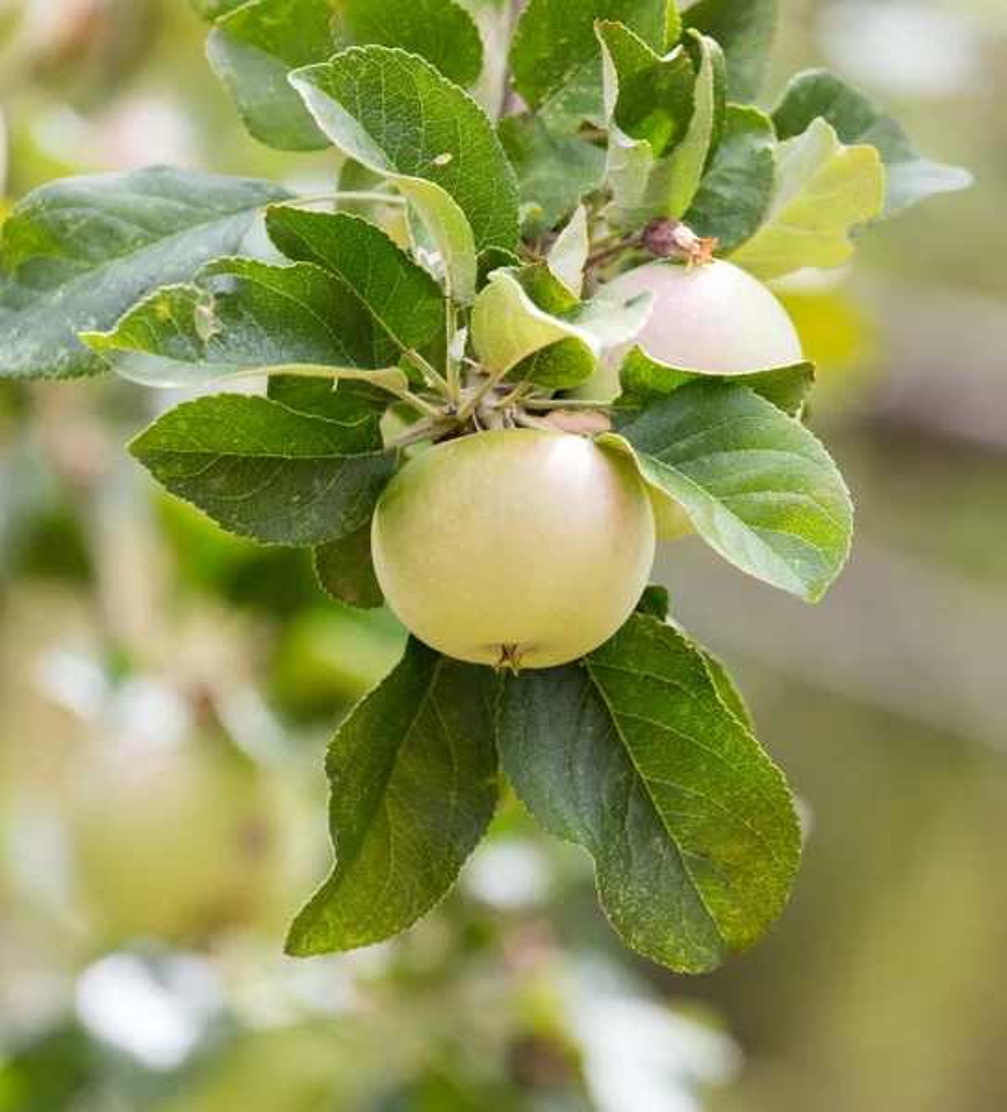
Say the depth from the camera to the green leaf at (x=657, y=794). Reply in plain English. Depth: 45.4 cm.
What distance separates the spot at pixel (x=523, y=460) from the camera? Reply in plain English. Depth: 42.2 cm.
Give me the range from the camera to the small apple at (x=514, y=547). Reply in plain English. I'd say 42.0 cm.
